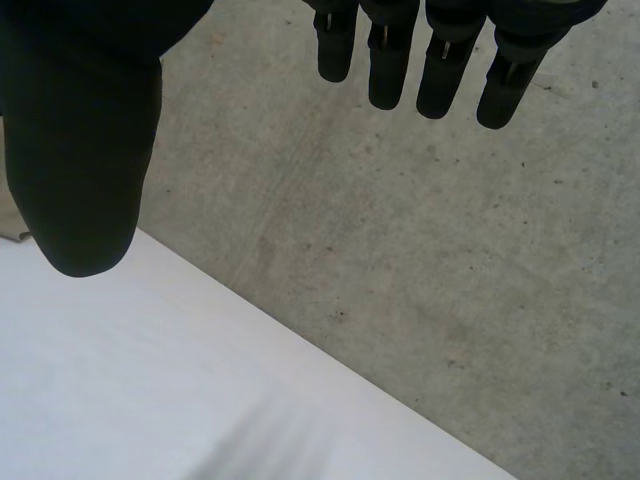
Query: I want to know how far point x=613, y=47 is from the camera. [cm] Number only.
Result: 58.3
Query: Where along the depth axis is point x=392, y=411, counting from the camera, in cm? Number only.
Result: 63.5
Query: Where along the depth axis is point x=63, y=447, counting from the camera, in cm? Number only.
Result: 30.2
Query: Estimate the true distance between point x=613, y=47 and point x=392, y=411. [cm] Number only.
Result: 65.2
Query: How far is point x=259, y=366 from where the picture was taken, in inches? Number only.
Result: 21.7
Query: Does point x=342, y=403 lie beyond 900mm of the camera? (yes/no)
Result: no
